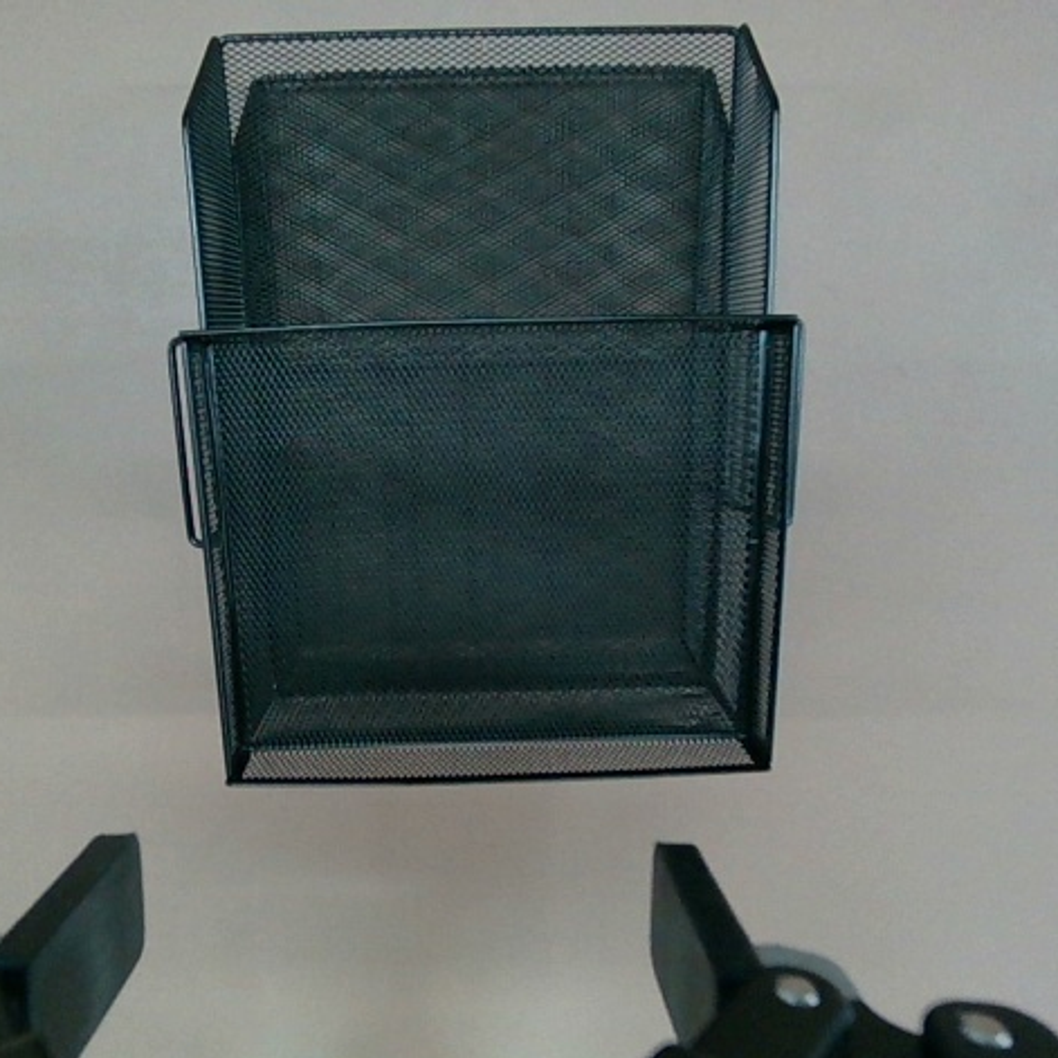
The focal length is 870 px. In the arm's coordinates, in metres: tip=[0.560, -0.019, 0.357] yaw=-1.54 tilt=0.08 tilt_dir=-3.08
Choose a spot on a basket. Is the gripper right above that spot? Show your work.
Basket: at (488, 376)
Spot straight below the gripper: (435, 524)
Offset right in the picture ≈ 0.033 m
Offset up in the picture ≈ 0.085 m
Picture right, in the arm's axes = (cos(yaw), sin(yaw)) = (cos(-1.54), sin(-1.54)) = (0.031, -1.000)
Picture up, in the arm's axes = (-sin(yaw), cos(yaw)) = (1.000, 0.031)
Move = offset right * picture right + offset up * picture up = 0.033 * (0.031, -1.000) + 0.085 * (1.000, 0.031) = (0.086, -0.030) m
Goal = tip + move = (0.560, -0.019) + (0.086, -0.030) = (0.646, -0.049) m
Distance to move = sqrt(0.086^2 + (-0.030)^2) = 0.091 m
Lined up (within 0.02 m)? 0.091 >= 0.02, so no
